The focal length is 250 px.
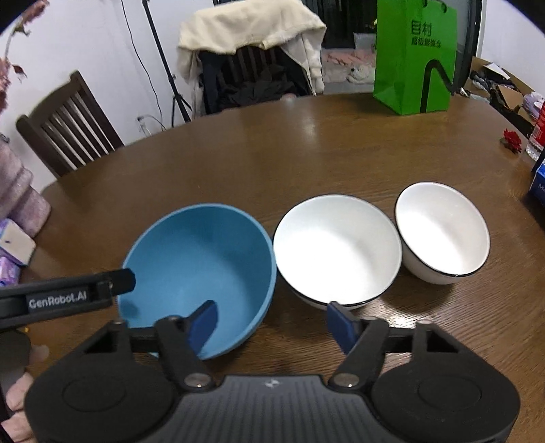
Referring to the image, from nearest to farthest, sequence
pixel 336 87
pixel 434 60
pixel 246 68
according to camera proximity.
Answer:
pixel 434 60 < pixel 246 68 < pixel 336 87

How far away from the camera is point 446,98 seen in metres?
0.429

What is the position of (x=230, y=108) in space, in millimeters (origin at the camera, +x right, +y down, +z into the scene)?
(-201, -654, 1067)

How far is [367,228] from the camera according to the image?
0.828 ft

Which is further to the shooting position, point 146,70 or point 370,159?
point 146,70

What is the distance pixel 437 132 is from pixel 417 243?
322 millimetres

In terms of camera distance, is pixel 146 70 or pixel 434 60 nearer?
pixel 434 60

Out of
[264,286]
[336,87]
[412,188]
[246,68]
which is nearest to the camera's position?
[264,286]

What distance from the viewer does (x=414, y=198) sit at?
0.253 metres

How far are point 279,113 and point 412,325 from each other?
463mm

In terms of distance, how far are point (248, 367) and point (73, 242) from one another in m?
0.397

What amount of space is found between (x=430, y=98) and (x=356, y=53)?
325.1cm

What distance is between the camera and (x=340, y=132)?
1.387 ft

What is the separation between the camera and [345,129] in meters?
0.427

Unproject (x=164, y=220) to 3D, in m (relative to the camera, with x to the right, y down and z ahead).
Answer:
(-0.115, -0.027, 0.250)

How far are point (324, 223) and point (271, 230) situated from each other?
78 mm

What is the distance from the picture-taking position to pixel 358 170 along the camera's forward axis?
0.362 m

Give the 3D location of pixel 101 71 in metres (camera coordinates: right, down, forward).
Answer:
(-0.884, -0.897, 0.837)

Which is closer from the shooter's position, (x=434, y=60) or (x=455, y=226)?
(x=455, y=226)

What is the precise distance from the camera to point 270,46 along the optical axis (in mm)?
916

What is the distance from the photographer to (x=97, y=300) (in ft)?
0.471

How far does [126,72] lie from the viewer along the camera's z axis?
41.60 inches

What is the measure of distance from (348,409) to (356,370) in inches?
0.63
